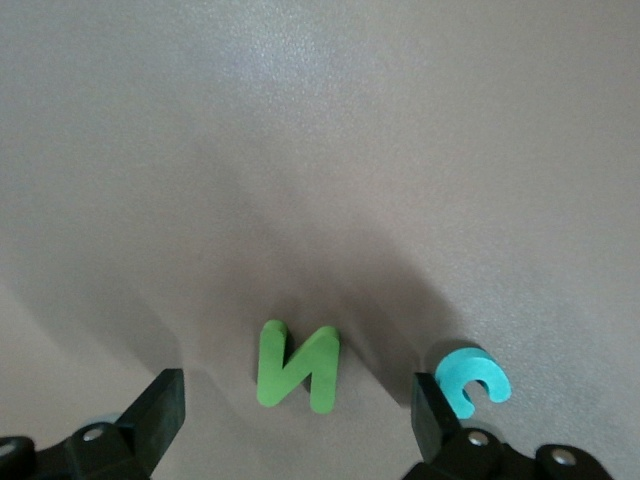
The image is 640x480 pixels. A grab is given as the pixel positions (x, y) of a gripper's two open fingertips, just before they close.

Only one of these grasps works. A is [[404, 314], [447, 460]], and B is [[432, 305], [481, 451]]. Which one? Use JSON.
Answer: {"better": "B", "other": "slips"}

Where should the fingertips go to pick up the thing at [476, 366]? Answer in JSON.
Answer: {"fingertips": [[419, 400], [524, 348]]}

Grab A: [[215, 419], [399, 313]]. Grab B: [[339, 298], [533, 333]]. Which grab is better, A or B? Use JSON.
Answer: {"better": "A", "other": "misses"}

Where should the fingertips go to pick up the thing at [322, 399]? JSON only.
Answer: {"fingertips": [[233, 358], [367, 371]]}

